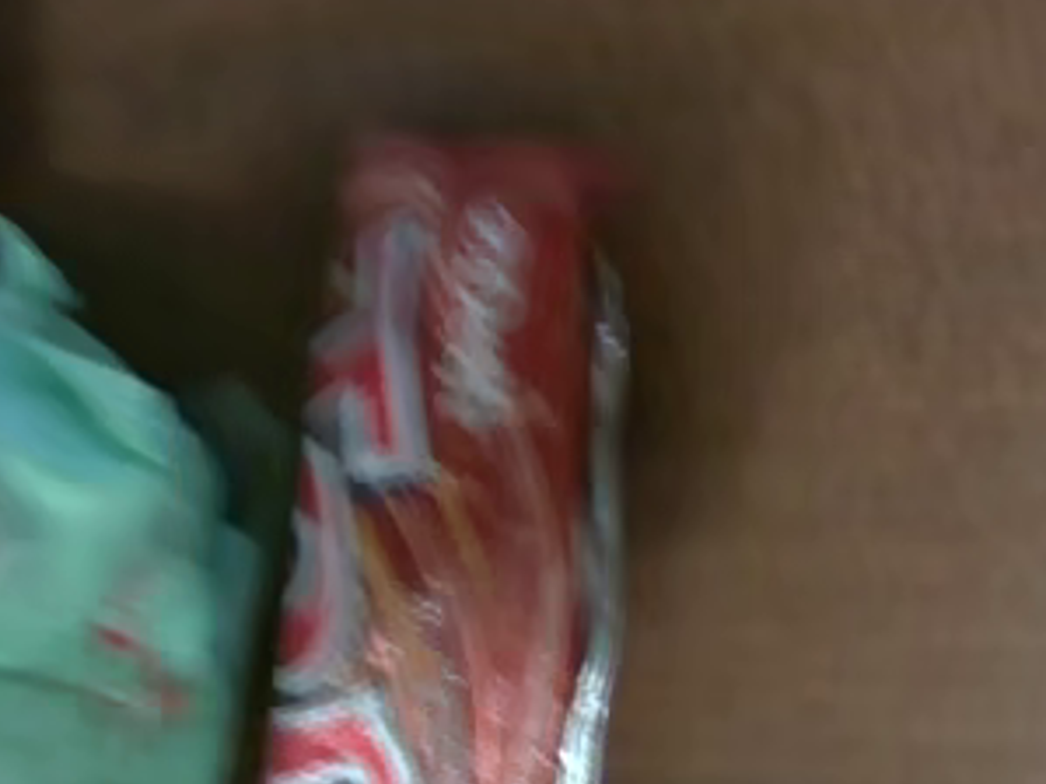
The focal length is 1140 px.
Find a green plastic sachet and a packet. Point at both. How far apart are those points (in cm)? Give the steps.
Green plastic sachet: at (61, 582), depth: about 13.8 cm
Packet: at (449, 603), depth: about 13.8 cm
Offset across the image: about 4.7 cm
Depth offset = 13.8 - 13.8 = 0.0 cm
Straight-line distance = sqrt(offset across the image^2 + depth offset^2) = sqrt(4.7^2 + 0.0^2) = 4.7 cm
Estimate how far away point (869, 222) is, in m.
0.150
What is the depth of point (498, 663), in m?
0.144
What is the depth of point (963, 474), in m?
0.152
